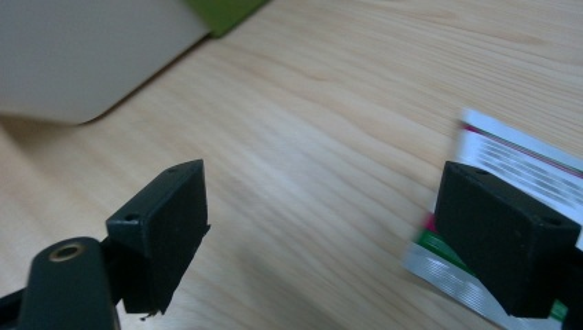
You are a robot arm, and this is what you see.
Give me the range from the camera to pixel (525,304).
2.6 in
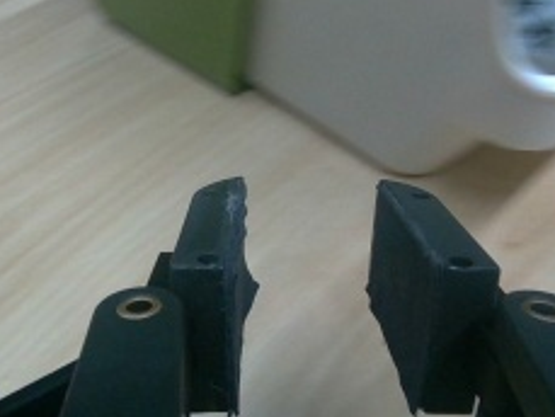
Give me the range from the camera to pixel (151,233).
7.2 in
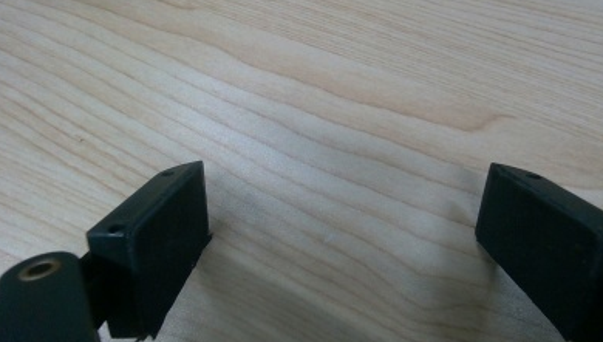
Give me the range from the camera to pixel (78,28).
5.7 in
